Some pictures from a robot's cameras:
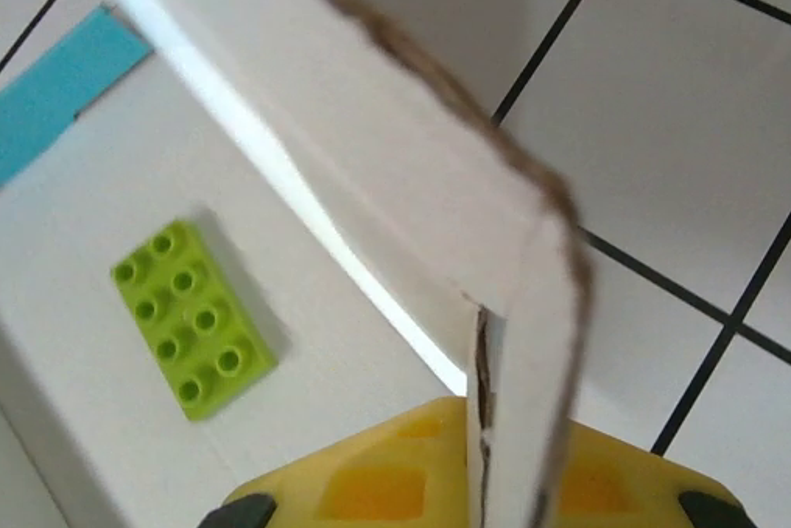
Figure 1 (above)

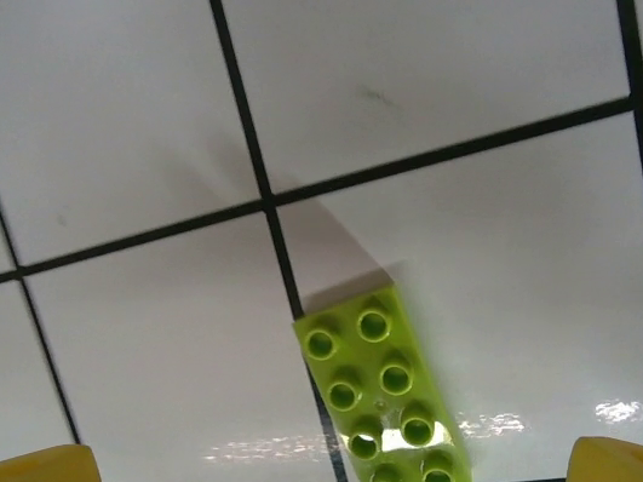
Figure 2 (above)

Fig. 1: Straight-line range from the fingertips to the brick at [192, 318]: 148 mm.
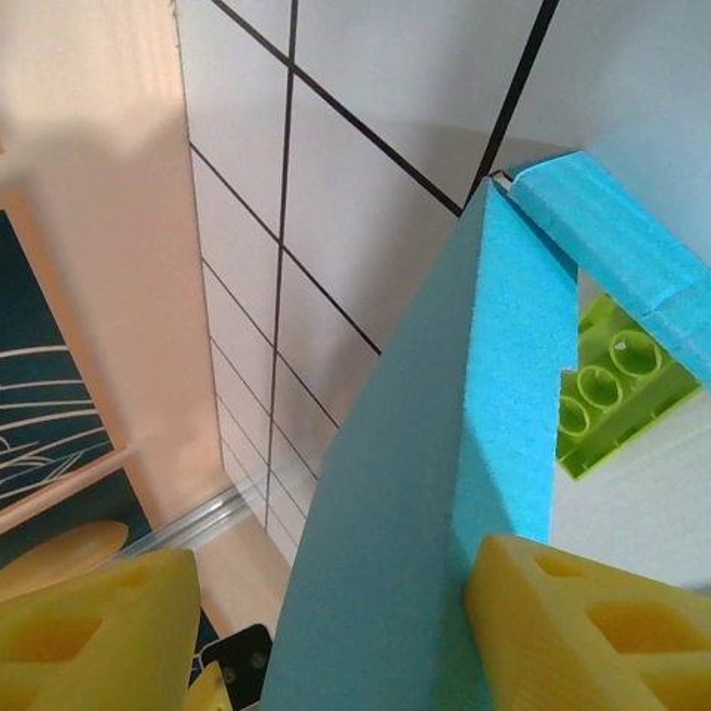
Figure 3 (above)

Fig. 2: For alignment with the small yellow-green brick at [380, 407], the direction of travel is right.
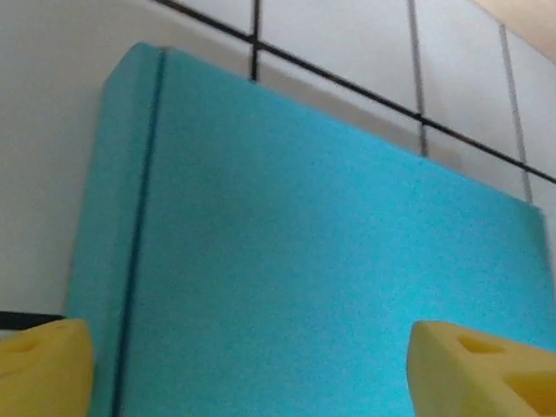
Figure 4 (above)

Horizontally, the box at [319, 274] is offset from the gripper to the right.
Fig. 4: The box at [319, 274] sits 136 mm from the camera.
